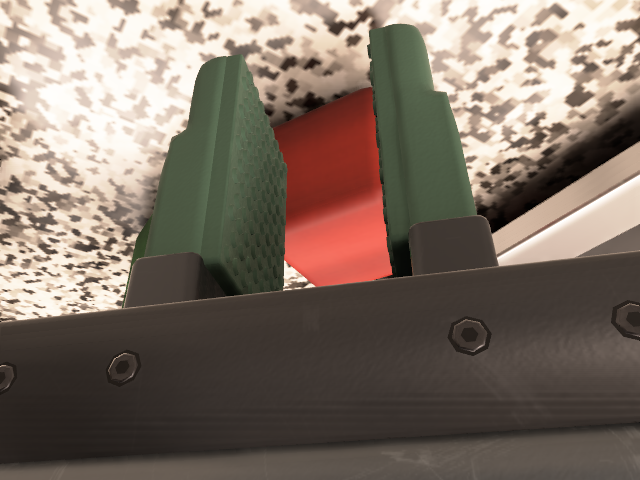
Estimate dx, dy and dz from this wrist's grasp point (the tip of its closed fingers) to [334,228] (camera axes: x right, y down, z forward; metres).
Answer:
(0.004, 0.027, 0.045)

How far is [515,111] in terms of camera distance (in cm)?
19.9

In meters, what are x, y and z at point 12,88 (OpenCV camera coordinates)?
(-0.106, -0.052, 0.187)

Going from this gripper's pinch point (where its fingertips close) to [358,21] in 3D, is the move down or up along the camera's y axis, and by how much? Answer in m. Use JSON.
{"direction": "up", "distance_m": 0.036}

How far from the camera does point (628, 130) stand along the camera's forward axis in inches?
8.19

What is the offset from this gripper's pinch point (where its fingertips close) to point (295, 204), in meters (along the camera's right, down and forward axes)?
(-0.008, 0.020, 0.045)

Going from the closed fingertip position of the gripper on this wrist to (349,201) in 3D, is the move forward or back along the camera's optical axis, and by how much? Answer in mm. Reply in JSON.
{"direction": "forward", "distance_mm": 36}

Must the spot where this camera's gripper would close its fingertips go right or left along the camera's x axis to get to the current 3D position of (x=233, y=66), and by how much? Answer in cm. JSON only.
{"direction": "left", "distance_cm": 1.8}

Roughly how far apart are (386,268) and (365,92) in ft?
0.200

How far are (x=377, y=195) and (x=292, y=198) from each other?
29 millimetres

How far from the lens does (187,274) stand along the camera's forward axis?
0.083 metres

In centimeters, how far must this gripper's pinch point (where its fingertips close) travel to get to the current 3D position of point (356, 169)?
4.1

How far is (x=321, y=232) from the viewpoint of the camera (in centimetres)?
17.4

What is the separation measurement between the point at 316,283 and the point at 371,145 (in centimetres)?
5.9

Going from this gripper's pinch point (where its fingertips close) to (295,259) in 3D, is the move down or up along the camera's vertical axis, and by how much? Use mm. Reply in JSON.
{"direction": "down", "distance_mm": 38}

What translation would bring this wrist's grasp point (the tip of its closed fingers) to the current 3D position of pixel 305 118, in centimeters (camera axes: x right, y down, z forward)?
(-0.6, -1.2, 6.4)

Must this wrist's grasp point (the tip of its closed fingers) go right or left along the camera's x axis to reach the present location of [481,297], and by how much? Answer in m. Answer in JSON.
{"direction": "right", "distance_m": 0.019}

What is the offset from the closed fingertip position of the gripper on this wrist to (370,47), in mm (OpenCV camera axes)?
(9, -7, -21)

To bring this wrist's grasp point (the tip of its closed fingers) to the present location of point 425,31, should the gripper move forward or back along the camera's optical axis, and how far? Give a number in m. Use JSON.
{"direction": "forward", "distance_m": 0.043}

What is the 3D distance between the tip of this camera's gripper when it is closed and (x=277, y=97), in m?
0.069
